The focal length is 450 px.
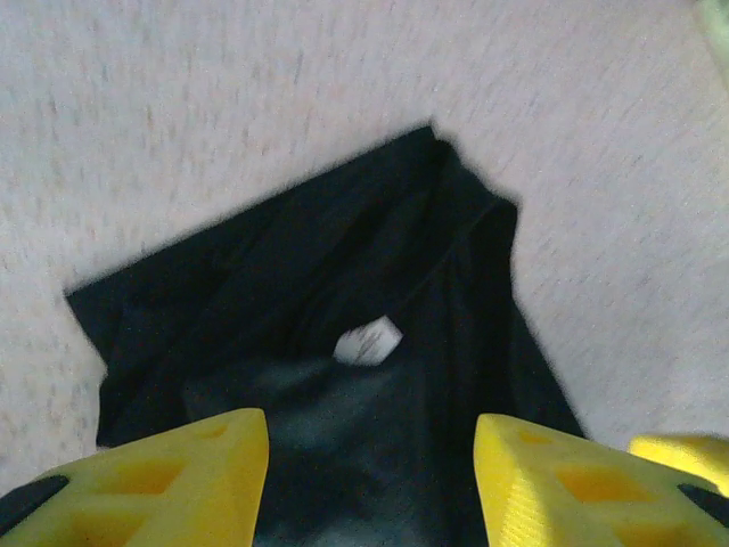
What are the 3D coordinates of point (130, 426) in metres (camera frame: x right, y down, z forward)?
(-0.106, 0.070, 0.199)

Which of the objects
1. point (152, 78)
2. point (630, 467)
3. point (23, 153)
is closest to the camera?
point (630, 467)

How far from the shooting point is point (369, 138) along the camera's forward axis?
0.259 m

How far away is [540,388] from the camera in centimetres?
29.4

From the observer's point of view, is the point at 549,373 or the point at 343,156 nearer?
the point at 343,156

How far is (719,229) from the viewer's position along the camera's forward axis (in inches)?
15.10

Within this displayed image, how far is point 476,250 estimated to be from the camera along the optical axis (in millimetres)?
276

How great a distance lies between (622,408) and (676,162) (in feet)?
0.687

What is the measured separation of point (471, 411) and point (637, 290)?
17.6 cm

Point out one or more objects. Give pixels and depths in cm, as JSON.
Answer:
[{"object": "neck tag", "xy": [369, 341], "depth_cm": 24.3}]

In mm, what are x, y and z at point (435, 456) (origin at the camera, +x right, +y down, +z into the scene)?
(42, 107, 258)

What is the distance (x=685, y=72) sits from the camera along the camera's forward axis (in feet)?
1.248

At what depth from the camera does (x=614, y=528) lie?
5.7 cm

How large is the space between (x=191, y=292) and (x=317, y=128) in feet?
0.367

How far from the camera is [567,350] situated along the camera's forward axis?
30.7 centimetres

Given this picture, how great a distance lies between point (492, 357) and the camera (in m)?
0.277

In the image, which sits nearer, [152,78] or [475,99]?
[152,78]

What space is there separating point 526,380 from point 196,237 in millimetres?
219
